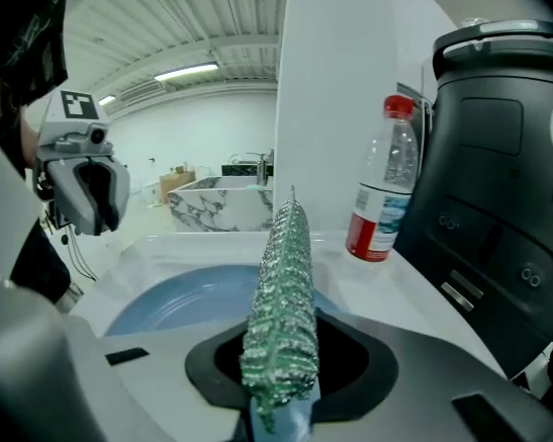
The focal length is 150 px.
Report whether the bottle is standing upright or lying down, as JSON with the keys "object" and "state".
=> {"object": "bottle", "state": "upright"}
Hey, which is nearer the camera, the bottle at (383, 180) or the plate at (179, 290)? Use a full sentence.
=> The bottle at (383, 180) and the plate at (179, 290) differ in depth, and the closer of them is the bottle.
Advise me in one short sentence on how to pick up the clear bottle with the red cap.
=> Grip it gently around its middle so the thin plastic doesn't crumple, and keep it vertical as you lift.
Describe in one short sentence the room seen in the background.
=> It is a bright white indoor space with a strip light overhead and a marbled sink unit.
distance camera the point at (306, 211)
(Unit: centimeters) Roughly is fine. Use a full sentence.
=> The point at (306, 211) is at a depth of 32 cm.
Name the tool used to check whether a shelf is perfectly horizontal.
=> A spirit level
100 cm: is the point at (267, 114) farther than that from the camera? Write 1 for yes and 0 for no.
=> 1
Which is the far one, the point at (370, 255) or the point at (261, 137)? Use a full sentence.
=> Between the point at (370, 255) and the point at (261, 137), the more distant from the lens is the point at (261, 137).
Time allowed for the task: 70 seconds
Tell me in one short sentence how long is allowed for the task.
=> The task is allowed 70 seconds.
